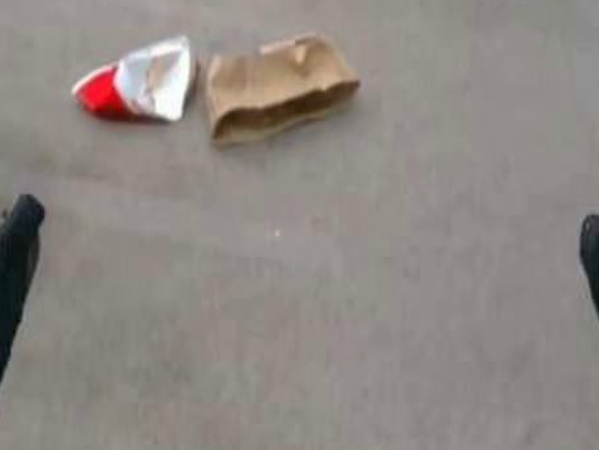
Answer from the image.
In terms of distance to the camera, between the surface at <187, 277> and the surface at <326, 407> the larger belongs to the surface at <187, 277>.
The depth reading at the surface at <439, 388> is fifty-seven centimetres.
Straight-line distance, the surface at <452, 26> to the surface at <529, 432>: sixty-five centimetres.
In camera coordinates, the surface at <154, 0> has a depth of one hundred five centimetres.
